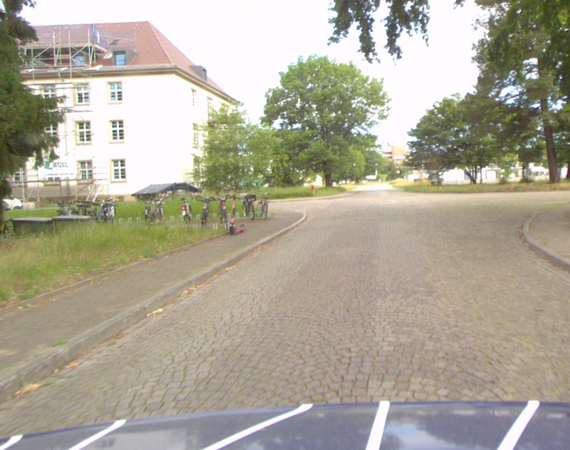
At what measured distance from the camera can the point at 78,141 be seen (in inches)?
1731

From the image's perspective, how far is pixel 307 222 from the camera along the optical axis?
61.5 ft

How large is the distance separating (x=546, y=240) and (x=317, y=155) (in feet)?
142

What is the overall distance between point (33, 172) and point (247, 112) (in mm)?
29164

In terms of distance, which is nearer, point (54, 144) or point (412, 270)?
point (412, 270)

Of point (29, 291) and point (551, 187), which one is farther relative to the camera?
point (551, 187)

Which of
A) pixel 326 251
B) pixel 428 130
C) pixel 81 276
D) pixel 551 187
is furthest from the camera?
pixel 428 130

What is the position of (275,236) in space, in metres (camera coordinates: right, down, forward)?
(-0.11, 0.32, 14.19)

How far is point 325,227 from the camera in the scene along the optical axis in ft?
51.5

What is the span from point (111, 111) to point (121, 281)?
37856 mm

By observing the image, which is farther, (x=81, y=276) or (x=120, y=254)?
(x=120, y=254)

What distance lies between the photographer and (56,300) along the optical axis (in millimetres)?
7656

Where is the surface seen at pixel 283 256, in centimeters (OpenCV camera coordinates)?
(9, 70, 1062)

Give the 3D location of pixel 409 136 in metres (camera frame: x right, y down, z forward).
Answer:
(15.73, -10.88, 52.06)

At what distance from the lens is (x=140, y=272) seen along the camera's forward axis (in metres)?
9.76

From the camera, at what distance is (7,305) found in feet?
23.6

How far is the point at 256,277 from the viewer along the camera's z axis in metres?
8.36

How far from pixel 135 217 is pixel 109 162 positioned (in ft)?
79.3

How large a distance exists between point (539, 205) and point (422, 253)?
1402 cm

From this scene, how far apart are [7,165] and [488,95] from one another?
30.5m

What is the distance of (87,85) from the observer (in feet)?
142

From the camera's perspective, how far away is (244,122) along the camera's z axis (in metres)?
41.0

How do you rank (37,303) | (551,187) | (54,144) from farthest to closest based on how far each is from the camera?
(551,187) > (54,144) > (37,303)
